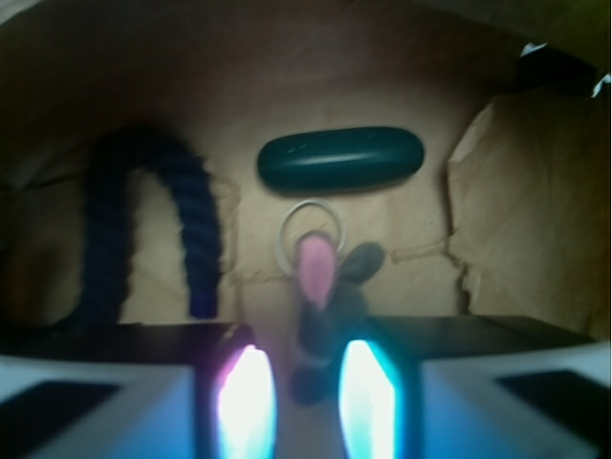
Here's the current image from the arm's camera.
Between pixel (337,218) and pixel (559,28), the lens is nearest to pixel (559,28).
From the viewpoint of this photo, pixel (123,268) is 13.6cm away.
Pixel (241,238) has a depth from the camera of 14.6cm.
